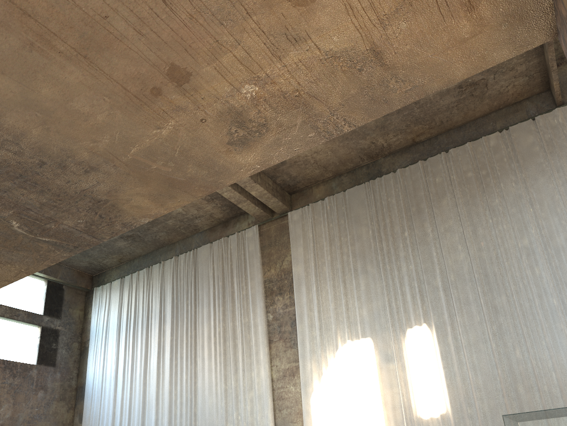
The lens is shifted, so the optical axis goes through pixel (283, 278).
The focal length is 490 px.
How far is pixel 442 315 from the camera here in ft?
36.2

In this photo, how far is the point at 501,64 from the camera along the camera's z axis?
10.6 metres

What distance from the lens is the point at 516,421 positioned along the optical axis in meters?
41.9

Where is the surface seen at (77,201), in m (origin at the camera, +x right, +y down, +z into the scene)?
(-1.95, -0.73, 4.61)

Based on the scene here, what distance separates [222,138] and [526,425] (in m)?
61.6

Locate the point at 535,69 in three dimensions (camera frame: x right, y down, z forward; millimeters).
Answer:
(5588, -4651, 10805)

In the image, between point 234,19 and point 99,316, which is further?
point 99,316

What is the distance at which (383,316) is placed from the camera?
11782 millimetres

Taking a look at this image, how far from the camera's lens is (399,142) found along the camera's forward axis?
12831 millimetres

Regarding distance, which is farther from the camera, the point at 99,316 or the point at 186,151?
the point at 99,316

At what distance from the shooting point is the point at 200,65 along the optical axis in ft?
10.6

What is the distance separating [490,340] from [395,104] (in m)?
7.98

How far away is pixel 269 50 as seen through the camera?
317 cm

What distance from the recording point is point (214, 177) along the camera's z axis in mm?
4409

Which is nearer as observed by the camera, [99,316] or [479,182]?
[479,182]

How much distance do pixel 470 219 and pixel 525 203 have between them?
1196 mm

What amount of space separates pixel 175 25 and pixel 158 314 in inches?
548

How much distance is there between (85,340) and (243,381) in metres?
7.87

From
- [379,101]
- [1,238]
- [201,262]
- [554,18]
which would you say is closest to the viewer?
[554,18]

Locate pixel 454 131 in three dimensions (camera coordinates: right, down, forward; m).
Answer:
(4.38, -3.75, 12.43)

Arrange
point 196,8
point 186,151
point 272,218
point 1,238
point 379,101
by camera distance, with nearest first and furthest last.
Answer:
point 196,8 → point 379,101 → point 186,151 → point 1,238 → point 272,218

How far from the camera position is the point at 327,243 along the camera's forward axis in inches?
524

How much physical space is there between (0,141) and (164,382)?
481 inches
